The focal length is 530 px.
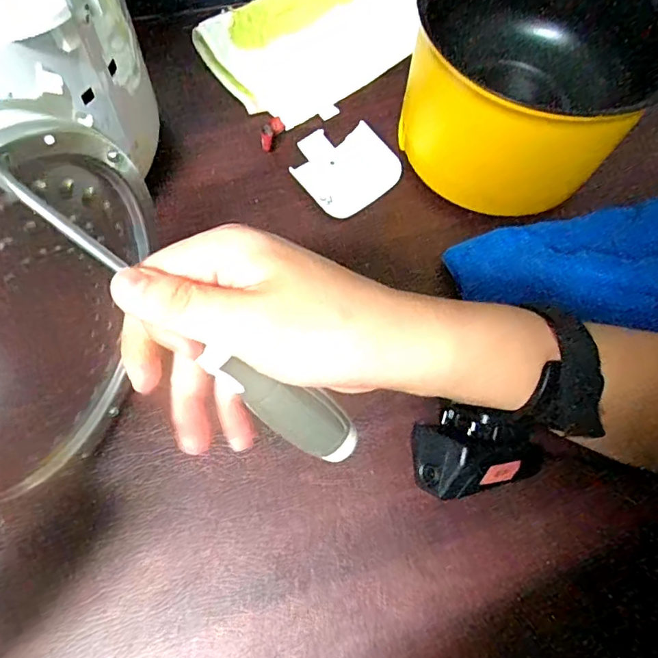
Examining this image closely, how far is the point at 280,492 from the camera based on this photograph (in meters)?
0.332

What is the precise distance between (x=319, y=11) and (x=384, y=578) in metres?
0.487

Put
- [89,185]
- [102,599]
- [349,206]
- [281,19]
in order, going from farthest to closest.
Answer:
[281,19], [349,206], [102,599], [89,185]

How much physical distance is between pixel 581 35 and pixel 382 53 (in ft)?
0.549

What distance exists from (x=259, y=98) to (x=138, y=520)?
34.6 cm

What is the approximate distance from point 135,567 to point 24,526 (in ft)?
0.233

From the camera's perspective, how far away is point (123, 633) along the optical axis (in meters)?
0.299

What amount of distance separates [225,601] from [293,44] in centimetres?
45.5

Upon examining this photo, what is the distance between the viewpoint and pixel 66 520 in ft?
1.057

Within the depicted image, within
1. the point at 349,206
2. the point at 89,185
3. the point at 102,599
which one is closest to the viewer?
the point at 89,185

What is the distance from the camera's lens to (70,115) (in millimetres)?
238

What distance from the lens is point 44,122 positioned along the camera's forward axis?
0.692 ft

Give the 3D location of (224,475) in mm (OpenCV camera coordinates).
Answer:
(-65, 91, 333)

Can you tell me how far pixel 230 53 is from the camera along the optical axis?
0.456 metres

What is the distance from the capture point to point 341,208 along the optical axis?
0.407 metres

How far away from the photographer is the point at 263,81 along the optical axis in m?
0.457

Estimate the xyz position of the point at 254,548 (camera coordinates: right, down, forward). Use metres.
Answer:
(-0.044, 0.130, 0.319)

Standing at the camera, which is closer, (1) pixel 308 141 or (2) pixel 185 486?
(2) pixel 185 486

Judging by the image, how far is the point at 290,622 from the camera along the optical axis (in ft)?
1.005

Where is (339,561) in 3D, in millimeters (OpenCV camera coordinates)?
(6, 138, 319)

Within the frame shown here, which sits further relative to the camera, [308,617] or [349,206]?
[349,206]

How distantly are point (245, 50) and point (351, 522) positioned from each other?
404 mm

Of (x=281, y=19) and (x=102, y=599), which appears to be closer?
(x=102, y=599)
